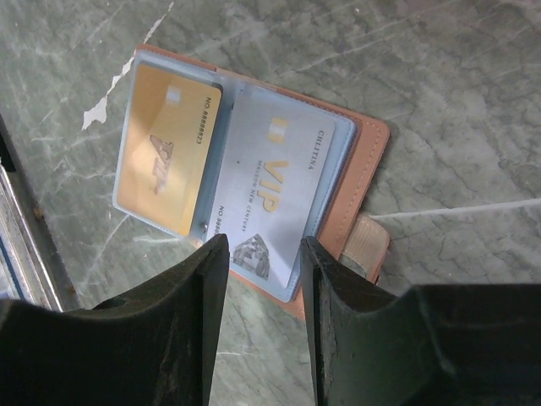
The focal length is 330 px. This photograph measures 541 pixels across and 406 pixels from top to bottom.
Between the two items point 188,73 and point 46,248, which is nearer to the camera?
point 188,73

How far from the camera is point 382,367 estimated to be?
4.8cm

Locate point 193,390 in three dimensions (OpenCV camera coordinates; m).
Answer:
(-0.022, 0.049, 0.086)

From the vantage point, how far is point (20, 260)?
0.334 metres

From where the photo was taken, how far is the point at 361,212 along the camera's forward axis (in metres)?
0.153

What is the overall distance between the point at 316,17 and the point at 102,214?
0.678 feet

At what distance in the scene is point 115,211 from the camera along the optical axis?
24.6 centimetres

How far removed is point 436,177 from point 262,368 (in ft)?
0.470

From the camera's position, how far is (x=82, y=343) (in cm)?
4.4

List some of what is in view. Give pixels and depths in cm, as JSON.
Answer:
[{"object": "gold plastic card", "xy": [166, 161], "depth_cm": 18.7}, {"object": "pale plastic VIP credit card", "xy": [278, 182], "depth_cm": 16.0}]

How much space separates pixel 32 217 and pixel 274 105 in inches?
11.62

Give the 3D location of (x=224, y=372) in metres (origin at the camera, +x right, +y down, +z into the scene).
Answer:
(-0.033, 0.109, 0.210)

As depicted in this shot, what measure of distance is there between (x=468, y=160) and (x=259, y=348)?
148 millimetres

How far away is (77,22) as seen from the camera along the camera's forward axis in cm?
24.1

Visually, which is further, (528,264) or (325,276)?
(528,264)

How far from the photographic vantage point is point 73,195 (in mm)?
271

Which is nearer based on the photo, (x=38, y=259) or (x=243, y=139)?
(x=243, y=139)

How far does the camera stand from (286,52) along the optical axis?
0.530 feet
